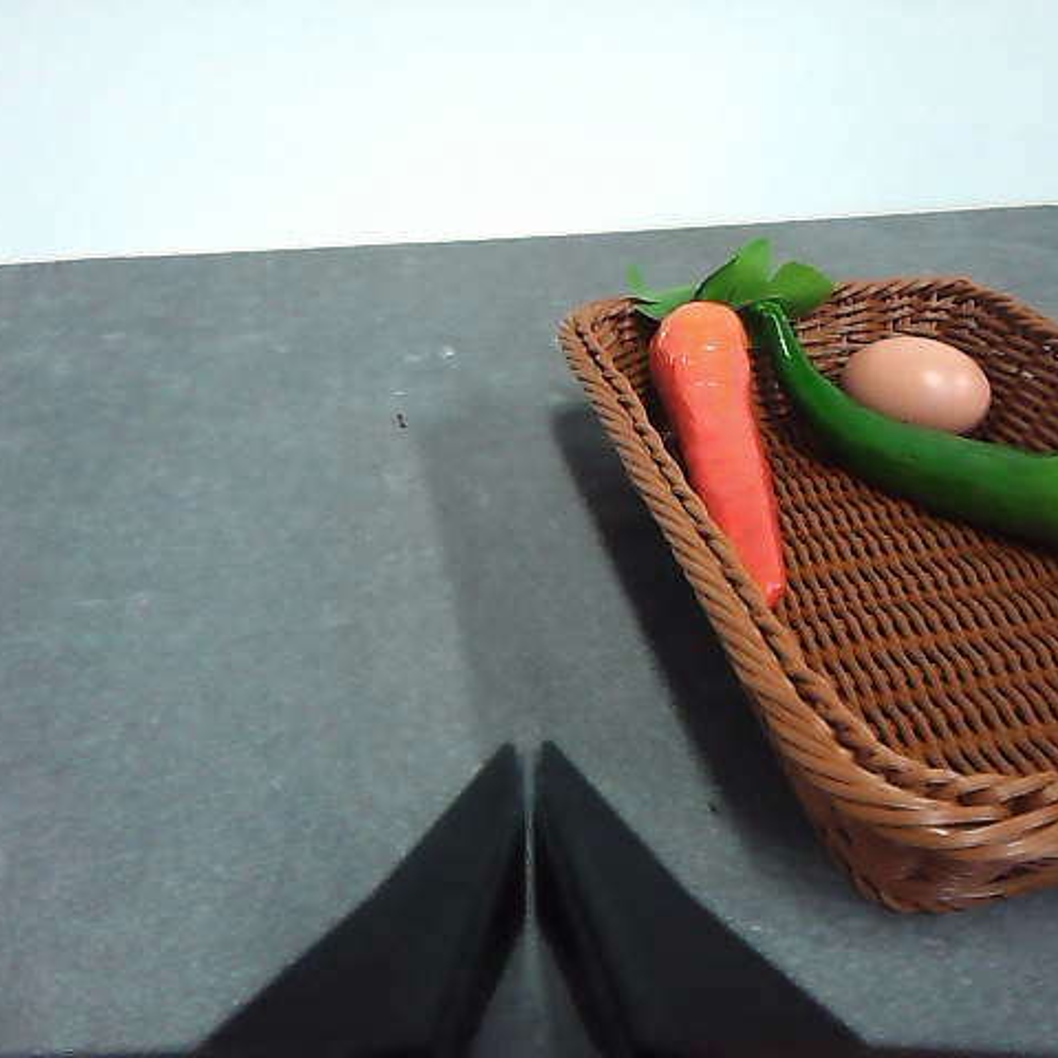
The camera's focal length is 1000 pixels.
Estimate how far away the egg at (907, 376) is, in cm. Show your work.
Physical span ≈ 5.8 cm
Opposite edges: (849, 357), (990, 404)
Apparent span = sqrt((990 - 849)^2 + (404 - 357)^2) = 149 px
Distance = focal length * physical span / apparent span = 1000 * 5.8 / 149 = 38.9 cm
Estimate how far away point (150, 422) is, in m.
0.48
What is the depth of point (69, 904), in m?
0.25
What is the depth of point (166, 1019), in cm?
22.7
